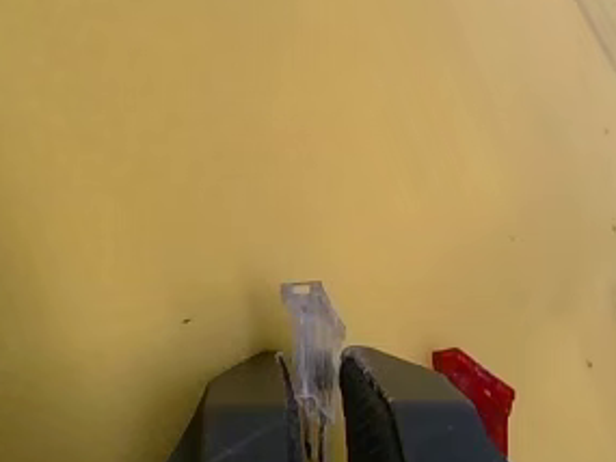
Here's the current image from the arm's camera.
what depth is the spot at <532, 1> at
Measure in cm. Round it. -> Somewhere near 26 centimeters.
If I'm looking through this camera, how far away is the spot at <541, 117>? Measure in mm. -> The spot at <541, 117> sits about 229 millimeters away.
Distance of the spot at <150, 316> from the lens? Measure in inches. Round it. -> The spot at <150, 316> sits about 3 inches away.
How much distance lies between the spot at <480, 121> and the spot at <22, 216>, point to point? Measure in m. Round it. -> Just about 0.13 meters.
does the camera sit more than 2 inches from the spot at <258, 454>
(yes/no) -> yes
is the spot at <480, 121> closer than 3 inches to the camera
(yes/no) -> no
